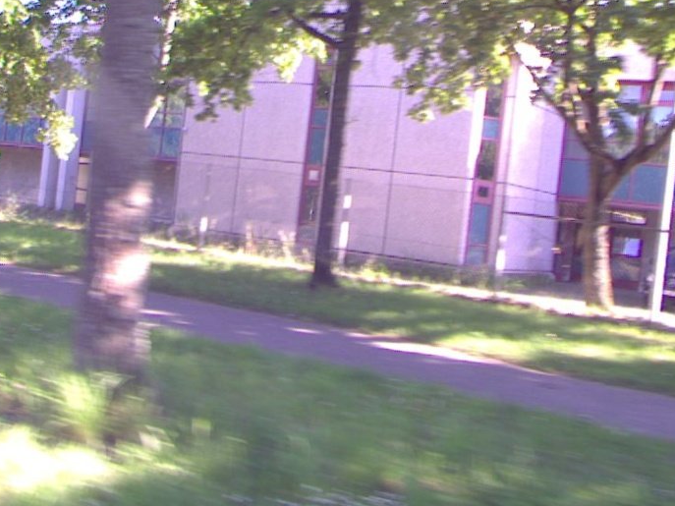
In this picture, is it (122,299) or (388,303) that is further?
(388,303)

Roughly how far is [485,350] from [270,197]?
21326 mm

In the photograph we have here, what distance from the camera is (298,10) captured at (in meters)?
12.7

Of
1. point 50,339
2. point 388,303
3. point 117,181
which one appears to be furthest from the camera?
point 388,303

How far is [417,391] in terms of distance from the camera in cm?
721

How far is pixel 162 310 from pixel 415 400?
15.7ft

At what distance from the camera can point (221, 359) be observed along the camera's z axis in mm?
7585

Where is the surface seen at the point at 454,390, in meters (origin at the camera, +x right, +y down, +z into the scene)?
(0.95, 1.08, 7.97)

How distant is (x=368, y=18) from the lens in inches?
613

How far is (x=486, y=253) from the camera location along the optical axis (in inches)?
1105

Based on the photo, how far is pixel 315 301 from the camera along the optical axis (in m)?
12.3

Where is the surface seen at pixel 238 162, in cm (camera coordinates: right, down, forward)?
(-325, -287, 3164)

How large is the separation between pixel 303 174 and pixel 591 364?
69.5 ft

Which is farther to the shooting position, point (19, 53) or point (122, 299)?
point (19, 53)

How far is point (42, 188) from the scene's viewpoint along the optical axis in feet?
140

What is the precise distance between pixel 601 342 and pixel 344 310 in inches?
121

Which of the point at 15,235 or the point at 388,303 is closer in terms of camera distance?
the point at 388,303

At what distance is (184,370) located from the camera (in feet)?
22.7

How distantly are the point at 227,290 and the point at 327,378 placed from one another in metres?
5.64

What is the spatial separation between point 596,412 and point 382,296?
20.2ft

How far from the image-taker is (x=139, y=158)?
16.9ft

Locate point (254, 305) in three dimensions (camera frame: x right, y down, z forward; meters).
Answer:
(-1.00, 0.60, 11.66)

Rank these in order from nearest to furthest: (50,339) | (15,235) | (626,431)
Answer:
(626,431) < (50,339) < (15,235)
